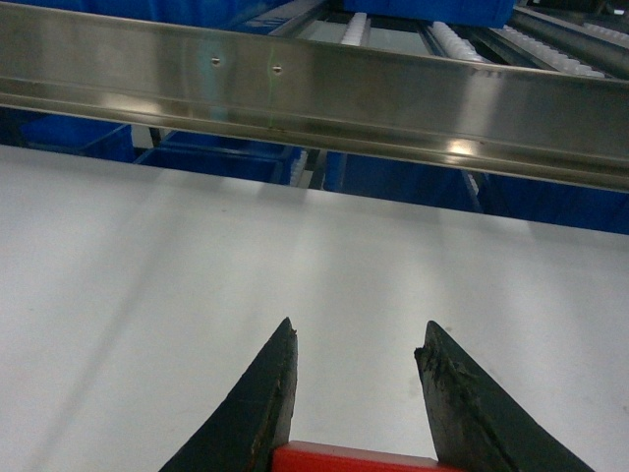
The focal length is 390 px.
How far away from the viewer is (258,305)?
1.220 ft

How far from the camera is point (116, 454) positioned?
27.4 cm

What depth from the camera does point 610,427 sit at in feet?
1.03

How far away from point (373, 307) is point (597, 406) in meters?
0.20

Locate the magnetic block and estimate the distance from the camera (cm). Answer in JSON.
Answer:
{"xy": [354, 458], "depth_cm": 7.1}

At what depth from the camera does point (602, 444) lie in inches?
12.01

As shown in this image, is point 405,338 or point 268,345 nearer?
point 268,345

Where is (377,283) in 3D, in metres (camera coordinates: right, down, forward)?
(0.055, 0.040, 0.402)

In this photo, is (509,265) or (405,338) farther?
(509,265)

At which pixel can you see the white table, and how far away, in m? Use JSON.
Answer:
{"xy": [198, 296], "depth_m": 0.373}

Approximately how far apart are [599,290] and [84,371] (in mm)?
500

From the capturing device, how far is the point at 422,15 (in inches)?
31.27

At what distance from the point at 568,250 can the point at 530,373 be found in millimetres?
188

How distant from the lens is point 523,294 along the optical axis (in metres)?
0.41

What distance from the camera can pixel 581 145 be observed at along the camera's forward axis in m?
0.38

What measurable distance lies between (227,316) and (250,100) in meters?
0.21

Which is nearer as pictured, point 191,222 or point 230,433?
point 230,433

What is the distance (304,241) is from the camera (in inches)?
17.12

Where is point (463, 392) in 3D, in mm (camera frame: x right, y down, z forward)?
(26, 28, 74)
